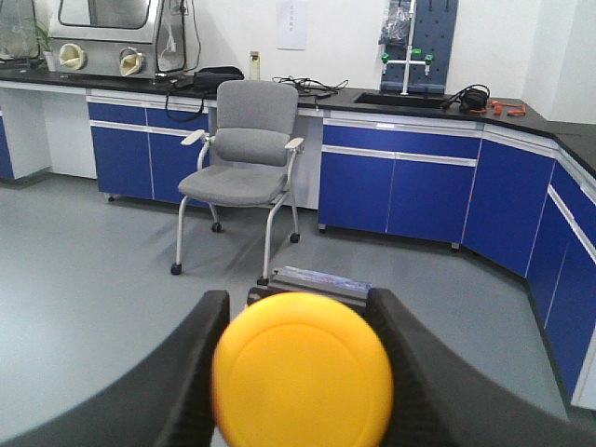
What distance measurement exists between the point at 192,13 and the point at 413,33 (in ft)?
4.75

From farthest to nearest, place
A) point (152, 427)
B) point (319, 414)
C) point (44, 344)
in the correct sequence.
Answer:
point (44, 344)
point (319, 414)
point (152, 427)

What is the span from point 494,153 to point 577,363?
3.460 feet

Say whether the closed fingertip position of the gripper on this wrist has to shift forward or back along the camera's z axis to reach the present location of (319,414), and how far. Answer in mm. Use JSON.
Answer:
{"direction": "back", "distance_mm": 29}

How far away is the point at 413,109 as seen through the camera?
2.34 meters

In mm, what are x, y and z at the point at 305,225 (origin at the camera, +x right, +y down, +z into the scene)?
(48, 101, 2801)

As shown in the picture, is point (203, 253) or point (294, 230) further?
point (294, 230)

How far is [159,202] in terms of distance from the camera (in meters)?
3.05

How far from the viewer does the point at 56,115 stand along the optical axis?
3.14 metres

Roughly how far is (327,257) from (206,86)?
1188mm

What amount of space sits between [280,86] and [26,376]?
1619mm

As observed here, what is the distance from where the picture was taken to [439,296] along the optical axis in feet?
6.94

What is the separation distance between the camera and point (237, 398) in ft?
0.31

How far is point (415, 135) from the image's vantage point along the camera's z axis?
2.33 m

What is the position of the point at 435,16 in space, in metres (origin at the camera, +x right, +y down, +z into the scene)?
(0.790, -1.113, 2.674)

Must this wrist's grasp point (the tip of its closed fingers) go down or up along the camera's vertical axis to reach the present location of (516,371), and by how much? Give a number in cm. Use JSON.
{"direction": "down", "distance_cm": 55.5}

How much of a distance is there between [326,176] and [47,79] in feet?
5.91

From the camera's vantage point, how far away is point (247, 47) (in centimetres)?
310.7

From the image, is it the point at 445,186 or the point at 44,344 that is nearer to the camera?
the point at 44,344

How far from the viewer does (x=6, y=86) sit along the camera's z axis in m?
2.87

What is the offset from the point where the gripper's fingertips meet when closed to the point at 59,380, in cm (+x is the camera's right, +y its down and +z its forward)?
(-79.5, 54.0, 142.8)

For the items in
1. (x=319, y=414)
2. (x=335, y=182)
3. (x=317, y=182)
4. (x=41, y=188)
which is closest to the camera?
(x=319, y=414)

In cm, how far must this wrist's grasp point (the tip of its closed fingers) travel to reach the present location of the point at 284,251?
235.9

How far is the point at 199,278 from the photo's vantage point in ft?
7.12

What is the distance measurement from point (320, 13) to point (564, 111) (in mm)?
1526

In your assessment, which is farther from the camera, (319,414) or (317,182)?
(317,182)

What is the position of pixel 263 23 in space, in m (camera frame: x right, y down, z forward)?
(-0.228, -1.211, 3.020)
